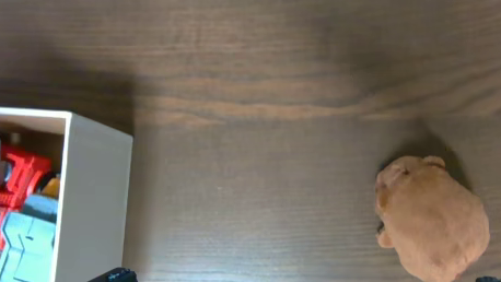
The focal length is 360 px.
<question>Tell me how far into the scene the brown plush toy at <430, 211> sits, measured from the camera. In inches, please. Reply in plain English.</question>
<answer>Seen from the camera, the brown plush toy at <430, 211> lies at a depth of 11.2 inches.</answer>
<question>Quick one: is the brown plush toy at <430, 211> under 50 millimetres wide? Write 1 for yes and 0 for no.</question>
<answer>0</answer>
